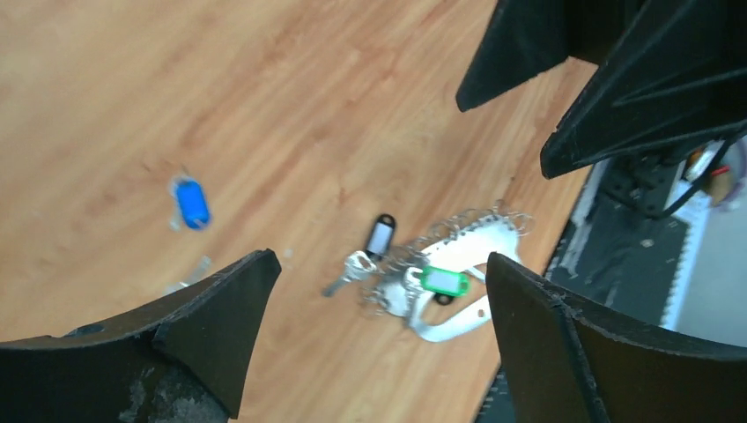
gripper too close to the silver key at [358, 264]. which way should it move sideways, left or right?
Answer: right
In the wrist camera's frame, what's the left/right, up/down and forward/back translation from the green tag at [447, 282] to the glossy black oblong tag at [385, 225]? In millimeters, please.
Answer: 56 mm left, 51 mm up, 19 mm forward
